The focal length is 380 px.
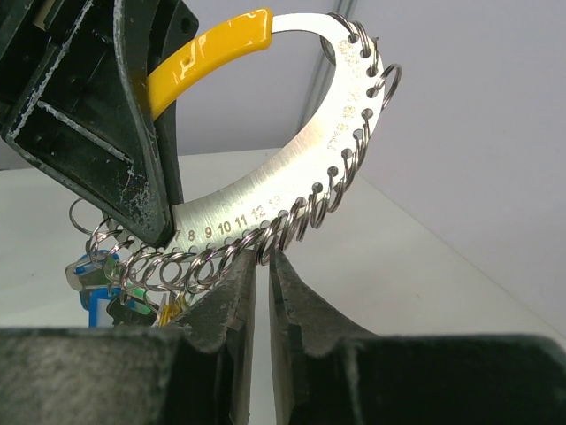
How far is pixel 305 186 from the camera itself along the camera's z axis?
0.466 feet

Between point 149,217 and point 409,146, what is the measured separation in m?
0.659

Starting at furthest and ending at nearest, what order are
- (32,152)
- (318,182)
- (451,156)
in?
(451,156), (32,152), (318,182)

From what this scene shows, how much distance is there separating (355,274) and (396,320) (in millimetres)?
89

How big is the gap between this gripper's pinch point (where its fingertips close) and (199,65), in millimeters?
81

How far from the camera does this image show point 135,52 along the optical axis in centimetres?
15.9

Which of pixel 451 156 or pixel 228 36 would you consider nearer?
pixel 228 36

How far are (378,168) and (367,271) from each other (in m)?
0.275

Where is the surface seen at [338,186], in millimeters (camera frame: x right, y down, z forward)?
(20, -9, 140)

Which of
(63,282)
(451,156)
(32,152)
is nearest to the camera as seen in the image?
(32,152)

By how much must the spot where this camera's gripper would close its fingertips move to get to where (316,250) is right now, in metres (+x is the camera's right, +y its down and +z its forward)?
(0.060, 0.042, 0.454)

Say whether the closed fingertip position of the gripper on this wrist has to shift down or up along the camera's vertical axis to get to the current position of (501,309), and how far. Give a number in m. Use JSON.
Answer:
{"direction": "down", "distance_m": 0.132}

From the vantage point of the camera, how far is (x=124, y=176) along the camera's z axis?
15.7 cm

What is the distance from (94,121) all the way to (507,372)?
0.569ft

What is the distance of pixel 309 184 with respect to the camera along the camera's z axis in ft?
0.464

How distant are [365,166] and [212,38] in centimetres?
69.5

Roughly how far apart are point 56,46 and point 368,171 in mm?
715

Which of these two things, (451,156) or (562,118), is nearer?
(562,118)

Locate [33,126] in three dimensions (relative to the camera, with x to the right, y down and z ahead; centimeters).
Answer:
(-10.8, -3.7, 15.9)

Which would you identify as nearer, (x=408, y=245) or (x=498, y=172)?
(x=498, y=172)

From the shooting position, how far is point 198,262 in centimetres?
15.2

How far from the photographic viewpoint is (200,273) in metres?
0.156

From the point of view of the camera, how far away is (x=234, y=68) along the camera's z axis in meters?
0.754

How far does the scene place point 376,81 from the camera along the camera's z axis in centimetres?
13.7

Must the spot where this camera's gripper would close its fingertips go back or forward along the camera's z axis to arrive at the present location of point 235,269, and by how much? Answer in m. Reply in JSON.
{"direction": "back", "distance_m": 0.032}

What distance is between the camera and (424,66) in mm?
686

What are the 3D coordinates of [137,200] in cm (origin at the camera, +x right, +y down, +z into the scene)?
(-6.1, -0.5, 15.5)
